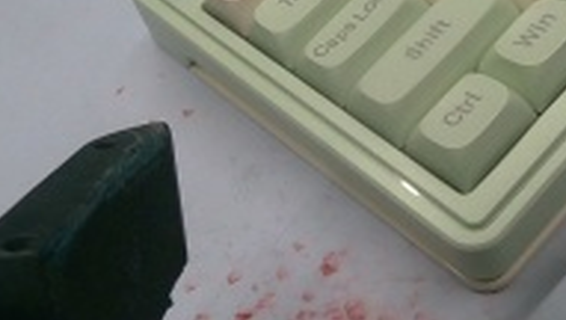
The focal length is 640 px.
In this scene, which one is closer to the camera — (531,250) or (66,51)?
(531,250)

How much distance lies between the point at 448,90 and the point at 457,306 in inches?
1.86

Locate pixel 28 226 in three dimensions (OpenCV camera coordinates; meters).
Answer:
(-0.029, 0.008, 0.078)

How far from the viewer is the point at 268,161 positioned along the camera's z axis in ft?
0.590

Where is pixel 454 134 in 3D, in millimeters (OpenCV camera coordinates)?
(34, -5, 124)

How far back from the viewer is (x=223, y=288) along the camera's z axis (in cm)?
16.4

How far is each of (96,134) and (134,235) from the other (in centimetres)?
13.3

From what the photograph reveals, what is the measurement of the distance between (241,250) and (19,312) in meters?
0.096

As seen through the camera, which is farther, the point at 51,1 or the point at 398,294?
the point at 51,1

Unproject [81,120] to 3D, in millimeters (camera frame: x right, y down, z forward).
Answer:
(-65, -13, 224)

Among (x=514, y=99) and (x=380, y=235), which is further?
(x=380, y=235)

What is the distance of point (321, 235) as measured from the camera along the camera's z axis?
0.523 feet

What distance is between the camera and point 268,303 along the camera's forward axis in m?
0.156

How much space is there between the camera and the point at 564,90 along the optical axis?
12.8 centimetres

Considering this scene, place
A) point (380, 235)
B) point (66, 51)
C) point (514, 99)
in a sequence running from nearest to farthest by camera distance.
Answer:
point (514, 99) → point (380, 235) → point (66, 51)

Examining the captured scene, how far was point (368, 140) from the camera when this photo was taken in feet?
0.456

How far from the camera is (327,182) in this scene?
0.167 meters

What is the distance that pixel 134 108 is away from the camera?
216 millimetres

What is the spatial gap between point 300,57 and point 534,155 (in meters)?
0.060

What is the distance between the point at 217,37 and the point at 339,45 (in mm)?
39

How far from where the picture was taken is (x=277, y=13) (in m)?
0.160

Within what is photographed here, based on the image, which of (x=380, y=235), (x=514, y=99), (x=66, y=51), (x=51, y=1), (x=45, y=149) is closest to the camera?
(x=514, y=99)

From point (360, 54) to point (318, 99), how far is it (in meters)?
0.014
